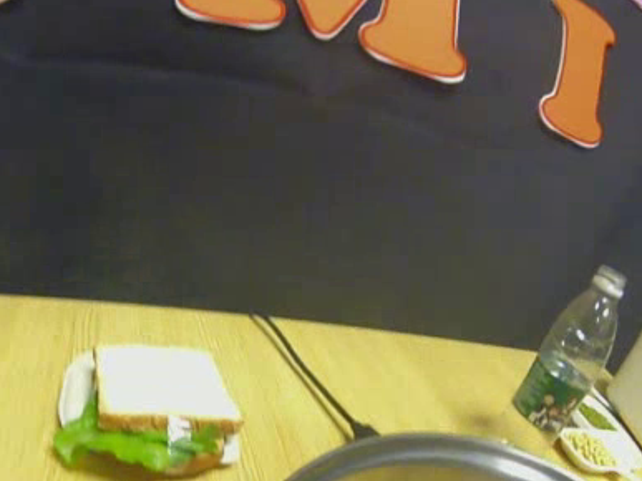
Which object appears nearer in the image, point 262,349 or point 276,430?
point 276,430

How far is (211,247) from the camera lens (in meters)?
0.652

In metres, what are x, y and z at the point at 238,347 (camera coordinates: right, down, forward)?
(-0.097, 0.142, 0.607)

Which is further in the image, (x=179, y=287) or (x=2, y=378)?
(x=179, y=287)

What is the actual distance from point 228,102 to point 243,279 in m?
0.258

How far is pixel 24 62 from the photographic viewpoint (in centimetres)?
48.1

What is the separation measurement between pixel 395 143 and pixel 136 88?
0.310 metres

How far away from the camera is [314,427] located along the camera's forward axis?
1.630 feet

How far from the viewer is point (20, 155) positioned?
51.7 cm

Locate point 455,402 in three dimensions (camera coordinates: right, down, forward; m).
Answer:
(0.190, 0.219, 0.664)

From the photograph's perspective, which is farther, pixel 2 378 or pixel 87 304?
pixel 87 304

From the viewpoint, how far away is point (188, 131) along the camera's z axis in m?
0.583

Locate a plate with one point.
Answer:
(77,393)

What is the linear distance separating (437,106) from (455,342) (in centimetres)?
41.1

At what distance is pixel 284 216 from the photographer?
662 millimetres

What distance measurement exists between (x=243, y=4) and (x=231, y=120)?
0.521 ft

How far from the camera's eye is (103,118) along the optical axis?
1.770 feet

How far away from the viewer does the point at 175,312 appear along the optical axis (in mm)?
648
